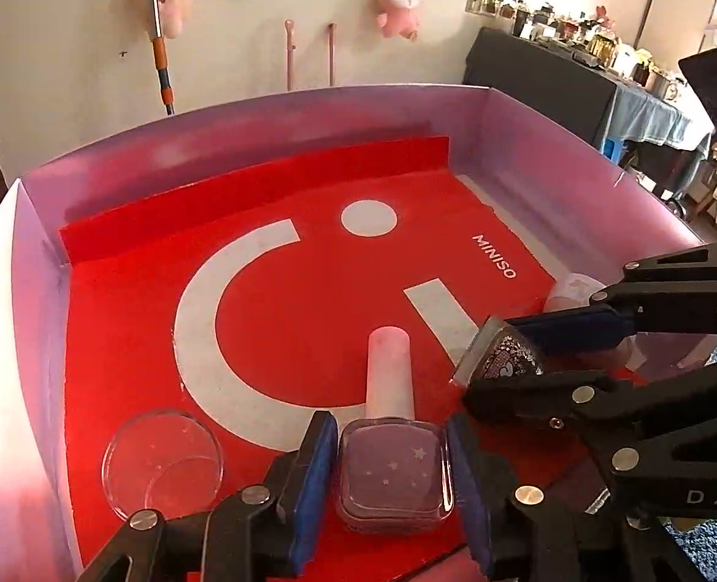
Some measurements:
**Question:** What's the depth to the spot at pixel (x=111, y=236) (metres)?
**Answer:** That's 0.180 meters.

**Question:** What's the depth to the spot at pixel (x=164, y=222) (metres)?
**Answer:** That's 0.192 meters.

**Question:** What's the depth to the spot at pixel (x=495, y=223) (metres)?
**Answer:** That's 0.223 meters.

